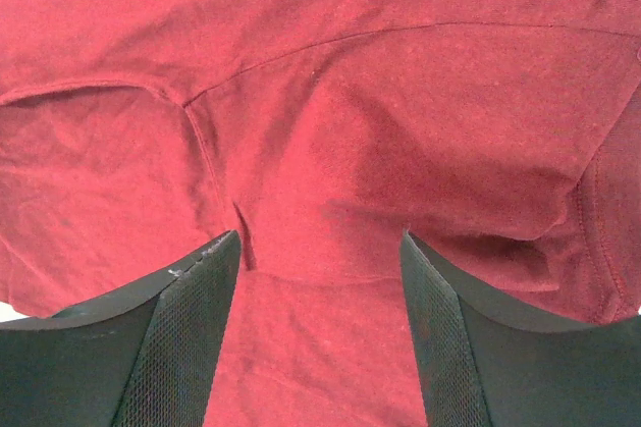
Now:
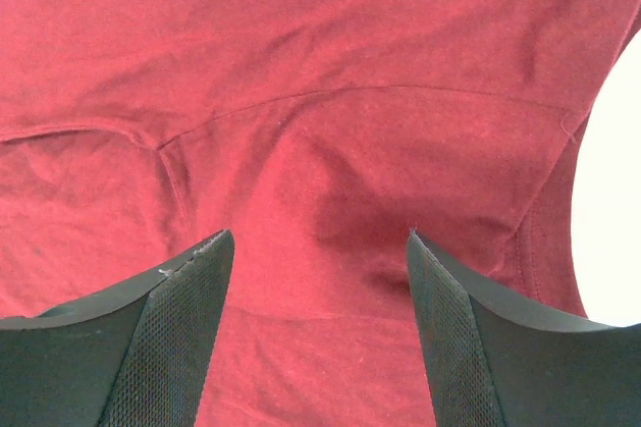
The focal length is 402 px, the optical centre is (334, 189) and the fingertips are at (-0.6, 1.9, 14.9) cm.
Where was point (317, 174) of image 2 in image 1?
[355, 126]
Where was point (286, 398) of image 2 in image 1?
[323, 369]
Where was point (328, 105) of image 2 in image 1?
[366, 50]
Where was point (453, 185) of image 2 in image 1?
[507, 133]
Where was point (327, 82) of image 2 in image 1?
[365, 23]
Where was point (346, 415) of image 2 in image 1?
[386, 386]
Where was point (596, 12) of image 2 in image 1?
out of view
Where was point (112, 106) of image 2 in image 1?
[136, 62]
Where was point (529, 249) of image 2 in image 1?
[593, 201]
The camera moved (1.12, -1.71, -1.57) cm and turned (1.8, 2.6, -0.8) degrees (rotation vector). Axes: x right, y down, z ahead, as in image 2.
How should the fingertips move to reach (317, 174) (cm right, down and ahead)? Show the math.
Match in image 1: (355, 126)
Lens distortion: small
Without the rotation = (355, 126) rotated by (-1.8, -2.6, 0.8) degrees = (337, 139)
Shift in y = 139 − 174 = -35 px
Pixels from centre = 139 − 189 = -50 px
Depth = (focal length × move down − pixels from centre × move ahead) / shift = (402 × (-1.71) − (-50) × (-1.57)) / (-35) = (-687.42 − 78.5) / (-35) = -765.92 / (-35) = 21.9 cm
Right of the camera = (x − centre x) × depth / focal length = (317 − 334) × 21.9 / 402 = -0.9 cm
Down from the camera = (y − centre y) × depth / focal length = (174 − 189) × 21.9 / 402 = -0.8 cm
From the fingertips = (right, down, depth) − fingertips = (-0.9, -0.8, 21.9) − (-0.6, 1.9, 14.9) = (-0.3, -2.7, 7.0) cm
Would closing now pinch that exact spot? no
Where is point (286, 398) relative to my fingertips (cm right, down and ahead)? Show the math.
Match in image 1: (323, 369)
Lens distortion: small
Without the rotation = (323, 369) rotated by (-1.8, -2.6, 0.8) degrees = (302, 385)
Shift in x = 302 − 286 = 16 px
Pixels from centre = 302 − 334 = -32 px
Depth = (focal length × move right − pixels from centre × move ahead) / shift = (402 × 1.12 − (-32) × (-1.57)) / 16 = (450.24 − 50.24) / 16 = 400 / 16 = 25.0 cm
Right of the camera ≈ -3.0 cm
Down from the camera ≈ 13.2 cm
From the fingertips = (right, down, depth) − fingertips = (-3.0, 13.2, 25.0) − (-0.6, 1.9, 14.9) = (-2.4, 11.3, 10.1) cm
Would closing now pinch that exact spot? no
